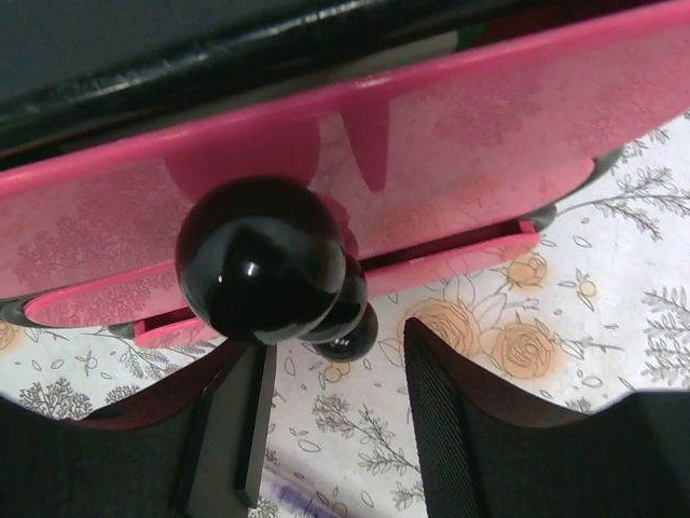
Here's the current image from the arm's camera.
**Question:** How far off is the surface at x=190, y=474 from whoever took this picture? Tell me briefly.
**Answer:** The surface at x=190, y=474 appears at a camera distance of 2.6 inches.

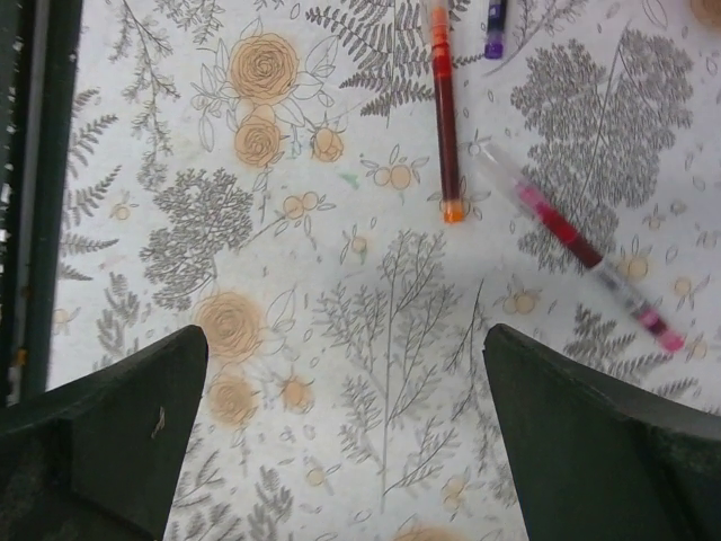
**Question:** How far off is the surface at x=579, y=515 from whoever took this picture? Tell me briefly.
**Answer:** The surface at x=579, y=515 appears at a camera distance of 3.5 inches.

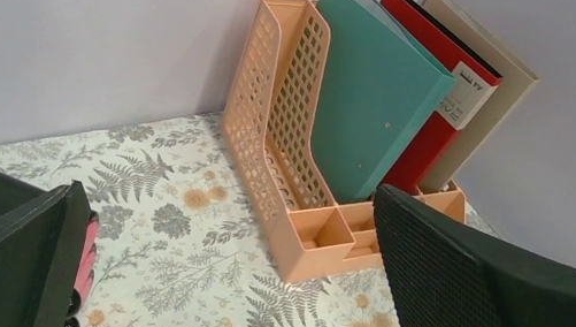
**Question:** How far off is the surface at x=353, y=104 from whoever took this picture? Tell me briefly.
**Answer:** The surface at x=353, y=104 appears at a camera distance of 29.8 inches.

